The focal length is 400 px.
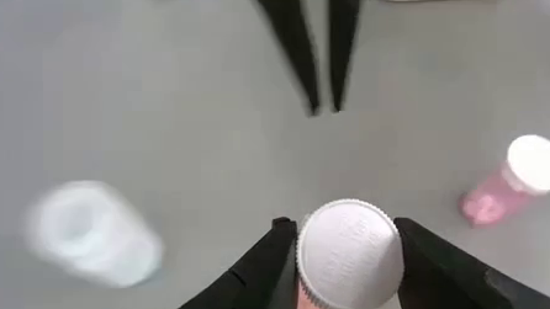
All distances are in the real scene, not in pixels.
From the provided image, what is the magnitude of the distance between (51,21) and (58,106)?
2.96 inches

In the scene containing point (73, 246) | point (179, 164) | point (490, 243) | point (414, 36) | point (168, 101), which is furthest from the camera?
point (414, 36)

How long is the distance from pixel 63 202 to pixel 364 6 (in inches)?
9.42

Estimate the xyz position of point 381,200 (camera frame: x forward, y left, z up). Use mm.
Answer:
(220, -61, -26)

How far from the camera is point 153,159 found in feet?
0.782

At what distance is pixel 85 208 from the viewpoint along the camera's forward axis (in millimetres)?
157

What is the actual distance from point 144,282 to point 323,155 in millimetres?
117

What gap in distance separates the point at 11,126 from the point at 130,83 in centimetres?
7.1

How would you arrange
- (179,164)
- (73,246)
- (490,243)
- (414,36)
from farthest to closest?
(414,36)
(179,164)
(490,243)
(73,246)

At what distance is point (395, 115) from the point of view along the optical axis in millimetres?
248

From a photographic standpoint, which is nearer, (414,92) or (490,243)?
(490,243)

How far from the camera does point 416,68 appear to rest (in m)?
0.267

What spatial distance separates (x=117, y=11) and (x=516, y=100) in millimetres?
282

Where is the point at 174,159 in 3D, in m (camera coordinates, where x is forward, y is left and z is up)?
(0.238, 0.057, -0.003)

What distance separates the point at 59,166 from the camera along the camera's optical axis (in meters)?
0.238

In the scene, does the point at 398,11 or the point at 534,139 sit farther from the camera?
the point at 398,11

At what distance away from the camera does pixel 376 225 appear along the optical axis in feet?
0.285

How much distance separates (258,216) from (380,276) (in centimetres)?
14.0

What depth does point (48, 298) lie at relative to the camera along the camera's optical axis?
0.202 metres

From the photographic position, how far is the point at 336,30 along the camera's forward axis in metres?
0.126

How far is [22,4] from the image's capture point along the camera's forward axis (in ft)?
0.995

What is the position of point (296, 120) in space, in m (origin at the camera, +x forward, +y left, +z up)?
(0.249, -0.014, 0.021)
